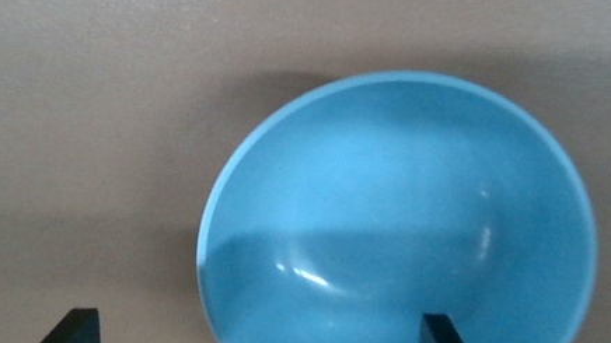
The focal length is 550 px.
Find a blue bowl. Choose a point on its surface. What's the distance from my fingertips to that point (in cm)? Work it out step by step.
Where the fingertips would meet: at (260, 342), depth ≈ 16.4 cm
Blue bowl: at (397, 195), depth ≈ 23.4 cm
Ahead = object depth - fingertip depth = 23.4 - 16.4 = 7.0 cm
Right of the fingertips ≈ 5.5 cm
Down from the fingertips ≈ -3.7 cm
Straight-line distance = sqrt(ahead^2 + right^2 + down^2) = sqrt(7.0^2 + 5.5^2 + (-3.7)^2) = 9.6 cm
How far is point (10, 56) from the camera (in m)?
0.23
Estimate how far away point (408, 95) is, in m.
0.20
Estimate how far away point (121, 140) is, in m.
0.23
